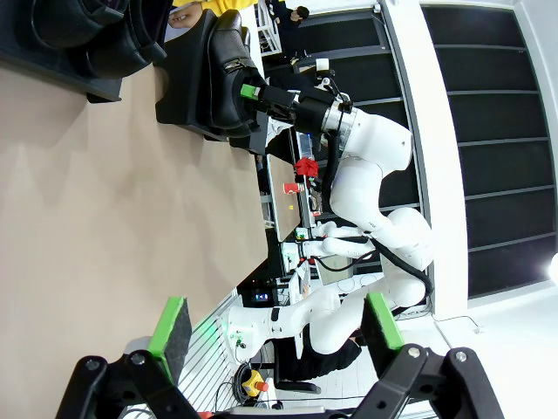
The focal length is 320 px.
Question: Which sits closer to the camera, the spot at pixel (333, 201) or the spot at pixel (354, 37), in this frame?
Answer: the spot at pixel (333, 201)

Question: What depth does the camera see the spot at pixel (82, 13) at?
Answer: 16.1 centimeters

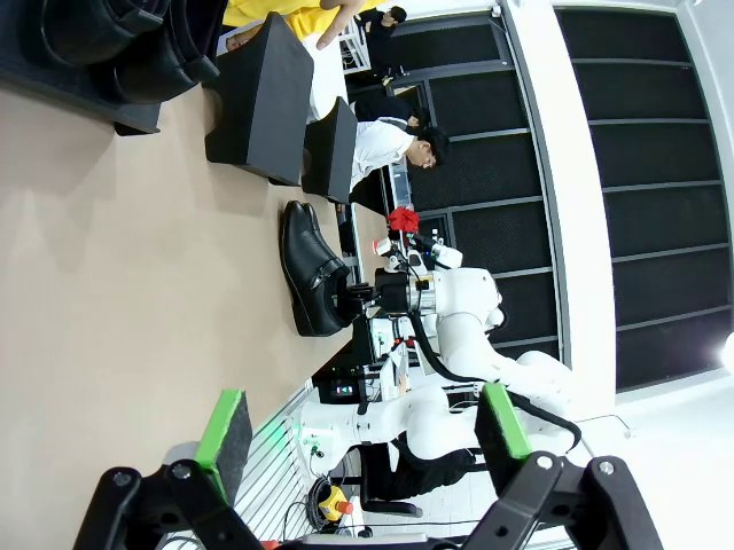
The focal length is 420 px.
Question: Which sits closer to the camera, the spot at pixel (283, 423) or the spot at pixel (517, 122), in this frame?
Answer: the spot at pixel (283, 423)

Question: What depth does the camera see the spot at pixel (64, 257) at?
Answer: 28.2 centimeters

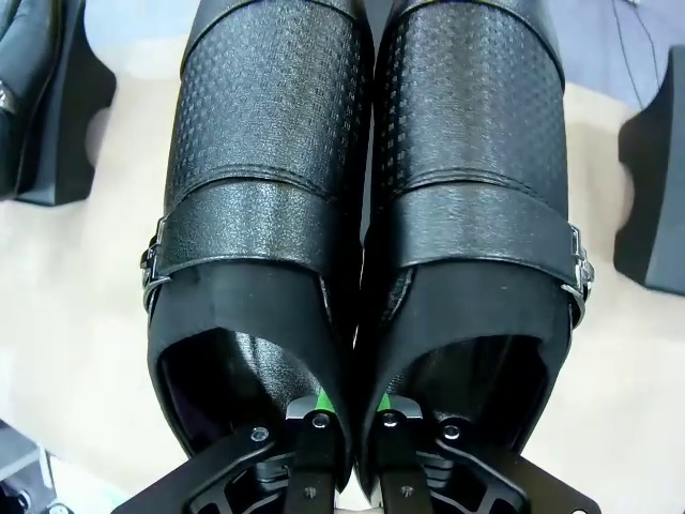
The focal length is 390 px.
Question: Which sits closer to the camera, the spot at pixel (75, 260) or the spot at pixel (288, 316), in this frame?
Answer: the spot at pixel (288, 316)

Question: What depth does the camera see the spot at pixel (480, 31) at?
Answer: 9.6 centimeters

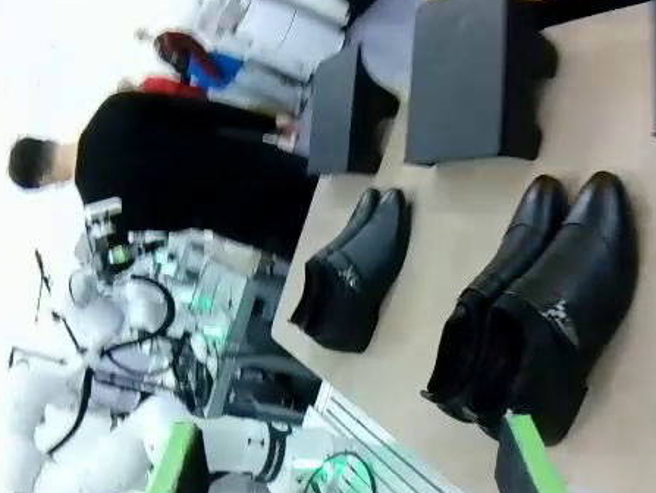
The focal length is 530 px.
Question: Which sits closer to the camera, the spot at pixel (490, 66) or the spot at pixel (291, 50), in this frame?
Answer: the spot at pixel (490, 66)

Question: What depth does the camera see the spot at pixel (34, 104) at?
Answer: 482.4 centimeters

